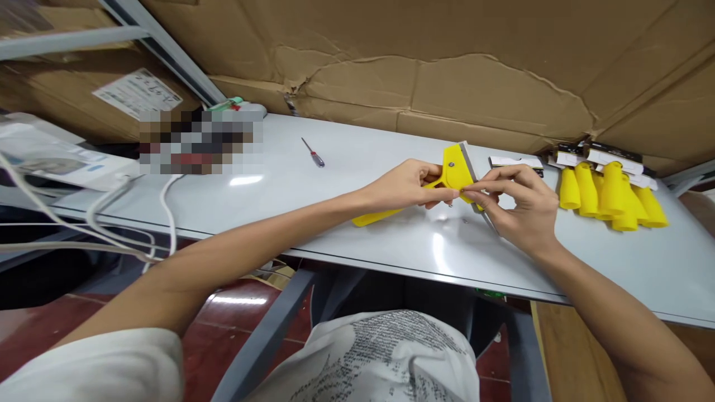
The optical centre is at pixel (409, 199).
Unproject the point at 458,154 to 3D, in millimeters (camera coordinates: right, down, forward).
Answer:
(56, -68, 206)

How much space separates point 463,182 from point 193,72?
0.602 m

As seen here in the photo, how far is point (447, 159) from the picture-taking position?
0.209 metres

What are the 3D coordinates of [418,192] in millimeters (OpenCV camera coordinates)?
(9, -9, 188)

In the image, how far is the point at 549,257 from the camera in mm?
201

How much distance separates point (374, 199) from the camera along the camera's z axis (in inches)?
7.55

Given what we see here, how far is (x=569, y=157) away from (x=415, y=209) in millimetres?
363

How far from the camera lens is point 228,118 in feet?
1.172

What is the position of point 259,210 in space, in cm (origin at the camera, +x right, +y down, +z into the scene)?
(-25.0, 2.5, 30.0)

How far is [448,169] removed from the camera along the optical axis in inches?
8.40

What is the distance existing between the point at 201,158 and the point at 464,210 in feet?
1.693

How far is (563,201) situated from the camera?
33.4cm

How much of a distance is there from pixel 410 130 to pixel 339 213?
0.346 m

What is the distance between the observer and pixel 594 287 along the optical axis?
19.6 cm

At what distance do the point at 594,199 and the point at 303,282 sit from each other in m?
0.632

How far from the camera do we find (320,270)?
1.823ft

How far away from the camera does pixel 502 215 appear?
0.659 ft
